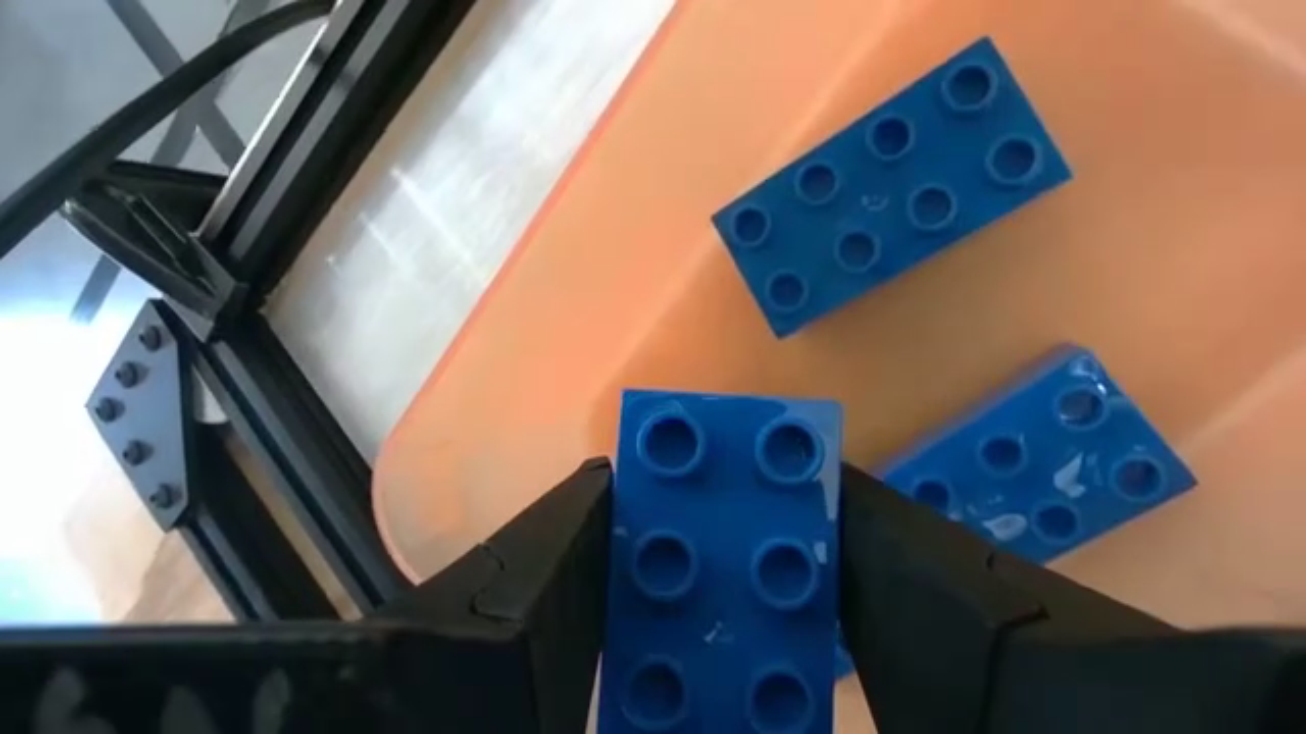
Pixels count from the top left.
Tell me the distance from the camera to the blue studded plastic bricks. Depth: 129 millimetres.
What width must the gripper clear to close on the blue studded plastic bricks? About 31 millimetres.
